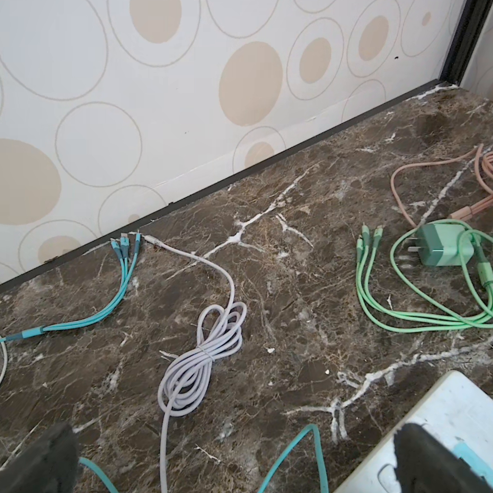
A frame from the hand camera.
1. Relative to the gripper, how far over to the left or right is the white power strip near <459, 415>?
173 millimeters right
2. How far forward along the tool axis does the white power strip near <459, 415> sit relative to the gripper's fingertips?
approx. 106 millimeters
